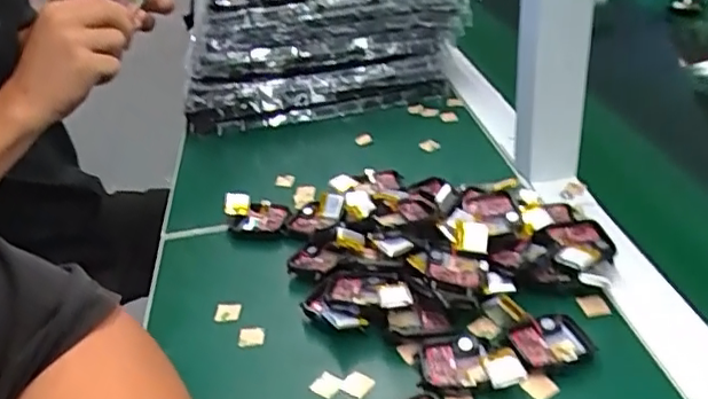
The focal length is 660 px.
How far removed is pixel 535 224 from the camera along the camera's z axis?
1.494 feet

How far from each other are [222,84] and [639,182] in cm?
54.9

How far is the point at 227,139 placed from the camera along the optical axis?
69.3 centimetres

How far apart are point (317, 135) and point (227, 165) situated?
0.328ft

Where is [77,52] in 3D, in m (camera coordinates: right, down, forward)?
(-0.243, -0.130, 0.582)

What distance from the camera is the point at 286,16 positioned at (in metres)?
0.668

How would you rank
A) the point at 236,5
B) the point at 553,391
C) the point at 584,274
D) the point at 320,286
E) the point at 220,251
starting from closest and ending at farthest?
the point at 553,391
the point at 584,274
the point at 320,286
the point at 220,251
the point at 236,5

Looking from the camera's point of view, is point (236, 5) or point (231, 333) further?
point (236, 5)

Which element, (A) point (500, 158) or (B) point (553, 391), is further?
(A) point (500, 158)

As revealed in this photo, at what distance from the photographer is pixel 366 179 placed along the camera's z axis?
1.854ft

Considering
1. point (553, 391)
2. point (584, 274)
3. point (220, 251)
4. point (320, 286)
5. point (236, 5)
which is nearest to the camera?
point (553, 391)

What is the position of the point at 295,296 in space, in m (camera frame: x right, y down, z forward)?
(-0.041, 0.067, 0.459)

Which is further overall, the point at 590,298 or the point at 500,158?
the point at 500,158

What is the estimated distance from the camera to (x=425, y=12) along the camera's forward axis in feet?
2.256

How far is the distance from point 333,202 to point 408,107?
211 mm

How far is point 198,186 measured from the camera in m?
0.684

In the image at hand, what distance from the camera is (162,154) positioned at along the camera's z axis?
795 mm

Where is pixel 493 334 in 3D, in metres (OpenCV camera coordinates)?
(0.084, 0.082, 0.402)

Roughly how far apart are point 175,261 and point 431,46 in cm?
35.9

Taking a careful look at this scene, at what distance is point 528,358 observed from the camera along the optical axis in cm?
37.2

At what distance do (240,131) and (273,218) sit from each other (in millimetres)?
205

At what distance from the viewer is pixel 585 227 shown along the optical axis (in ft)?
1.475

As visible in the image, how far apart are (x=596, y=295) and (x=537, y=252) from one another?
0.143 ft
